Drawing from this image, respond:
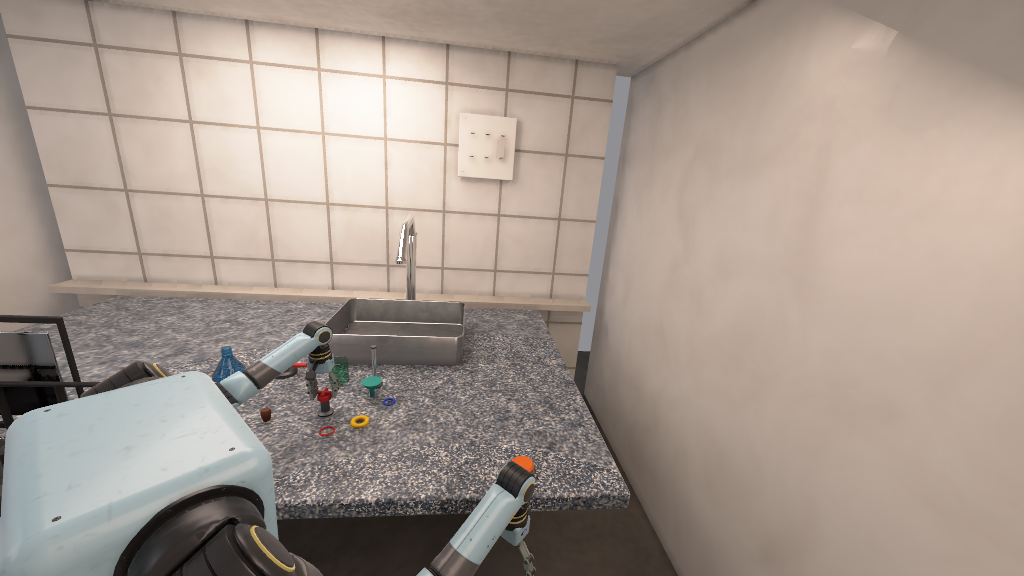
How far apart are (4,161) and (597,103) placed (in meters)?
3.342

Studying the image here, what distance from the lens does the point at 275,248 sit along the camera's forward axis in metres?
2.300

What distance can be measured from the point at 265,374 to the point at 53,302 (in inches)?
98.61

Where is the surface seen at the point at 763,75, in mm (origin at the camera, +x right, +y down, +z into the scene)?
(896, -757, 1313)

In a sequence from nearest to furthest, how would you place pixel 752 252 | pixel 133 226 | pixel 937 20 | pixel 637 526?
1. pixel 937 20
2. pixel 752 252
3. pixel 637 526
4. pixel 133 226

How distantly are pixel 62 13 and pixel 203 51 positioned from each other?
2.117 ft

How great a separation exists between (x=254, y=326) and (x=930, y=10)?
2.629 m

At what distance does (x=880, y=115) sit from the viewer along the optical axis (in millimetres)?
930

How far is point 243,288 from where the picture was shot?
2.303m

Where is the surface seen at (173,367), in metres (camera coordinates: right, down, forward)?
(-1.349, 0.317, 1.470)

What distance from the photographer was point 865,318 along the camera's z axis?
945 mm

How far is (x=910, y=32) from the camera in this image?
0.873 m

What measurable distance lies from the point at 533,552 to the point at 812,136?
199.0 centimetres

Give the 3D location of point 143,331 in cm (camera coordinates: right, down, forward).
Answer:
(-174.1, 20.5, 174.2)

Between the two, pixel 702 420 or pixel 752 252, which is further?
pixel 702 420

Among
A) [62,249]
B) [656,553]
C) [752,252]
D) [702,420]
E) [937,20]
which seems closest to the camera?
[937,20]

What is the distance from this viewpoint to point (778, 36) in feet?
4.118

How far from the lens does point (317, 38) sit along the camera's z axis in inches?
78.87

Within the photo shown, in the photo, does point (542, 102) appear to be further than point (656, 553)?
Yes

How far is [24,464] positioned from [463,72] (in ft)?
7.411

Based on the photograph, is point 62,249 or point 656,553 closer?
point 656,553

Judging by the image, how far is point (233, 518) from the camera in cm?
39.1

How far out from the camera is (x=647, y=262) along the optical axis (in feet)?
6.900
